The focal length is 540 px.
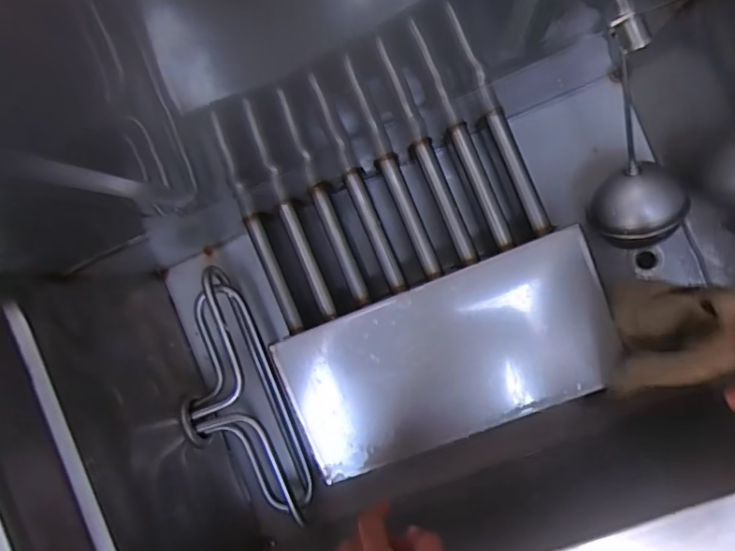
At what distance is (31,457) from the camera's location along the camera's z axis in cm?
40.0

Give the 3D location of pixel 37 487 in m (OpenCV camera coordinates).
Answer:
(-0.240, 0.154, 0.393)

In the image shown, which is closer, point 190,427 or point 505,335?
point 505,335

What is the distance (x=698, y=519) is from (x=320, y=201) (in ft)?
1.45

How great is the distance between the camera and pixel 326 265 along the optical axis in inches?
23.35

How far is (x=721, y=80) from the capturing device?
45.3 centimetres

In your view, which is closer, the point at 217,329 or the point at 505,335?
the point at 505,335

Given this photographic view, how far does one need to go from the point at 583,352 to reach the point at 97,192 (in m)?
0.56

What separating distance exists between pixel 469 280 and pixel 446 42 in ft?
0.82

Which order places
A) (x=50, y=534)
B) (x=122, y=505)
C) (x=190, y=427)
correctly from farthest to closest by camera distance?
(x=190, y=427), (x=122, y=505), (x=50, y=534)

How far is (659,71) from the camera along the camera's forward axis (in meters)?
0.53

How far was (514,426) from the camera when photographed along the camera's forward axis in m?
0.66

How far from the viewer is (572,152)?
0.63 m

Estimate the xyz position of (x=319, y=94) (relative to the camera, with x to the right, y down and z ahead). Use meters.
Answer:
(-0.051, -0.193, 0.574)

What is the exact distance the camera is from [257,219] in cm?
59.6

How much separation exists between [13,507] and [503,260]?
45.3 centimetres

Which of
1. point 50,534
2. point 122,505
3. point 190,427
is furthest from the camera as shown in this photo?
point 190,427

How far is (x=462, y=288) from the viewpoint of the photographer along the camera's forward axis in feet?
1.81

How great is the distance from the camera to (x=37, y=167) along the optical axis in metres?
0.53

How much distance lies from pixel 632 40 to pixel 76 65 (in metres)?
0.56

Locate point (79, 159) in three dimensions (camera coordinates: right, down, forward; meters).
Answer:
(-0.316, -0.128, 0.591)

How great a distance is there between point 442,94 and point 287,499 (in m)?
0.47

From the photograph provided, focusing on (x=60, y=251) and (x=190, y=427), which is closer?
(x=60, y=251)
